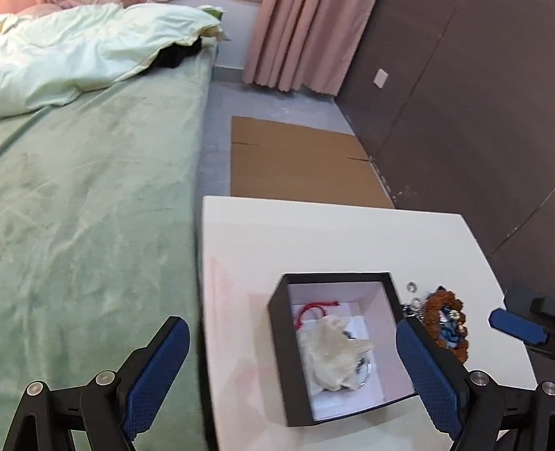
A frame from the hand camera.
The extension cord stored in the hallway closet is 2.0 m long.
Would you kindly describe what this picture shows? A gripper with blue pads is held over a white table with an open black box and some small items on it, beside a bed with green covers.
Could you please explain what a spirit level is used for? A spirit level is used to check whether a surface is perfectly horizontal or vertical.
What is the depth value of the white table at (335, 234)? around 0.336m
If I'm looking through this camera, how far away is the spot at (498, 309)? around 0.175m
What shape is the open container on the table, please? The open container is rectangular.
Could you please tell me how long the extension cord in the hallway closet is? 2.0 m
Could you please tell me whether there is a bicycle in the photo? No, there isn't.
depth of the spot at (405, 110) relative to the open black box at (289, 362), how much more around 0.871m
